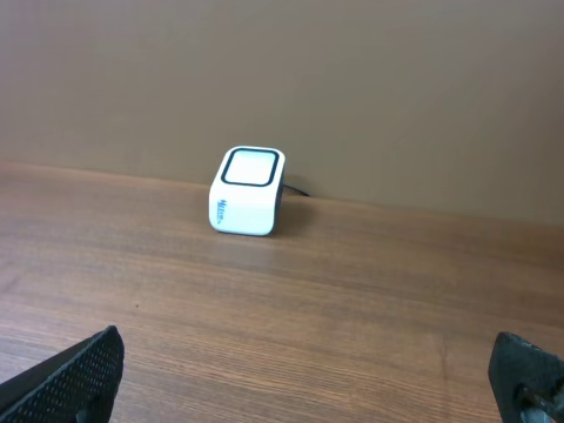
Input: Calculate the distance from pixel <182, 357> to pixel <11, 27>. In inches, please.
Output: Around 25.2 in, point to point.
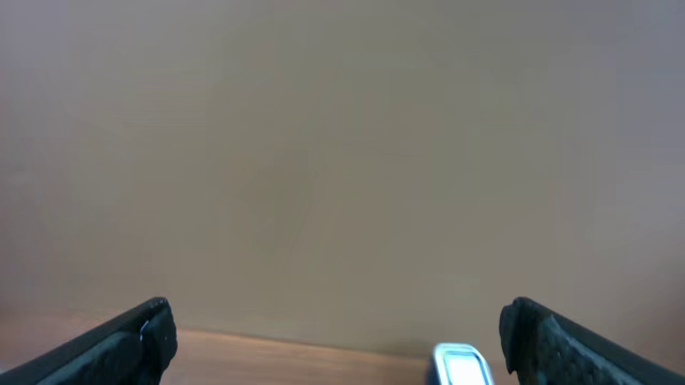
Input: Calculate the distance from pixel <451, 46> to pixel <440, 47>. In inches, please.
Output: Around 0.5 in, point to point.
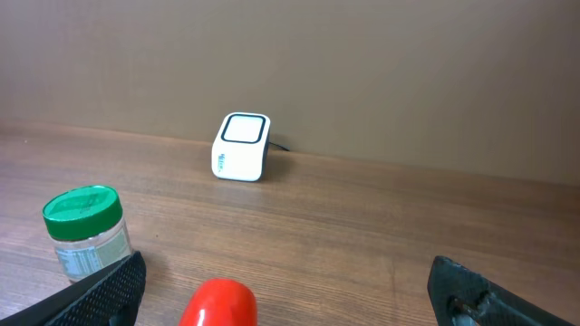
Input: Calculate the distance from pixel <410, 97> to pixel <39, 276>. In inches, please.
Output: Around 24.0 in, point to point.
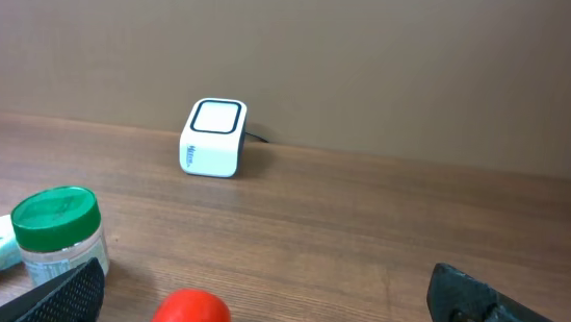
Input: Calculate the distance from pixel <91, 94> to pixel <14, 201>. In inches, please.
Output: Around 12.0 in, point to point.
